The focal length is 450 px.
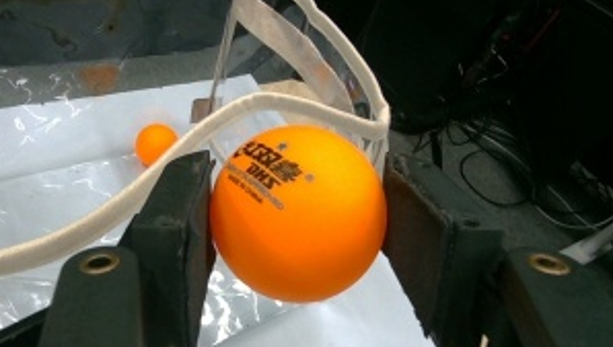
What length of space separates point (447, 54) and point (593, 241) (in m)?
0.731

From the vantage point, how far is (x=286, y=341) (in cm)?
34.3

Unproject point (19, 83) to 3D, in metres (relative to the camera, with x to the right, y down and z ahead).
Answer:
(-0.223, -0.071, 0.324)

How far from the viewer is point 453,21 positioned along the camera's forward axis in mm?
1399

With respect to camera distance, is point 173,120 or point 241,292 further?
point 173,120

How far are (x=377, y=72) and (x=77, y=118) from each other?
127.4cm

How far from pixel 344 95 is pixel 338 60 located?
0.077 ft

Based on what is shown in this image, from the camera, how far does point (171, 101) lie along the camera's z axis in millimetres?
473

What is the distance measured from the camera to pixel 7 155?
35.8cm

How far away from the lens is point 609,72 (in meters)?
1.350

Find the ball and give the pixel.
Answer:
[157,144]

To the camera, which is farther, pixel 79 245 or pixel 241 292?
pixel 241 292

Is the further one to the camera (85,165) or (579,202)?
(579,202)

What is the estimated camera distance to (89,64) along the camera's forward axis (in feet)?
1.122

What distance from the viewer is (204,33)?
14.30 inches

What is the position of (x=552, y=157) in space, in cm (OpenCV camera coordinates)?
(79.9, -5.6, 154.7)

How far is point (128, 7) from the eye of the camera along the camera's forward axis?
12.34 inches

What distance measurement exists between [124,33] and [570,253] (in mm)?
1539
